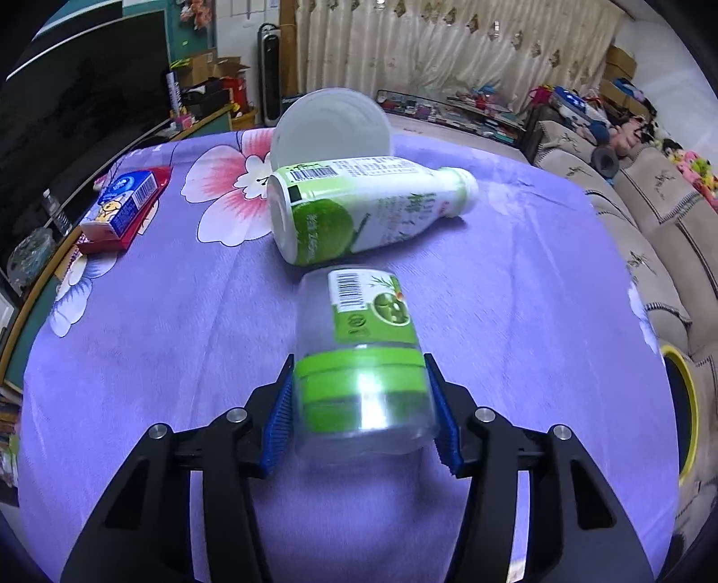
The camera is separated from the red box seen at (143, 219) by 0.176 m.
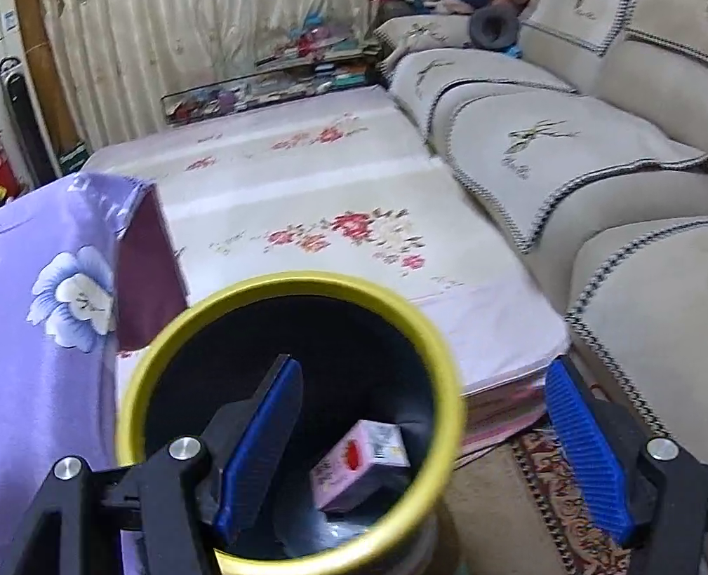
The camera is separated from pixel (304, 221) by 1.284 m.
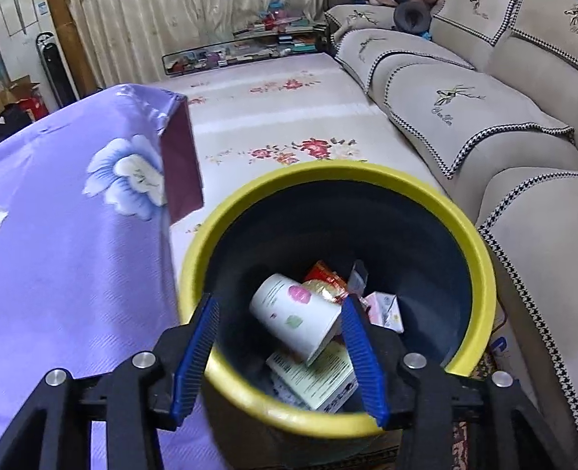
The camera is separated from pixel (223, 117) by 1.412 m.
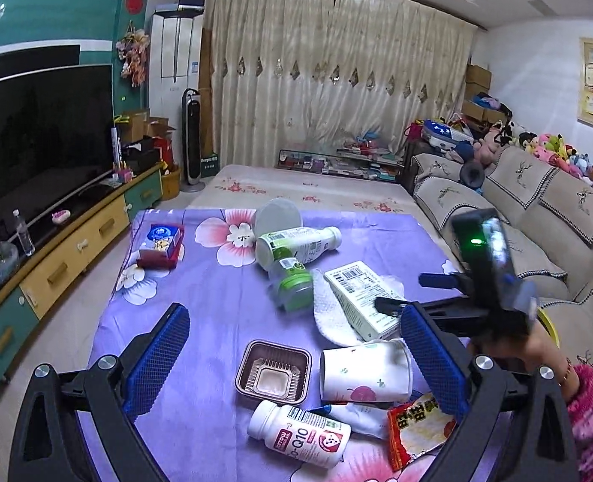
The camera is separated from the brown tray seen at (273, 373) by 0.264 m.
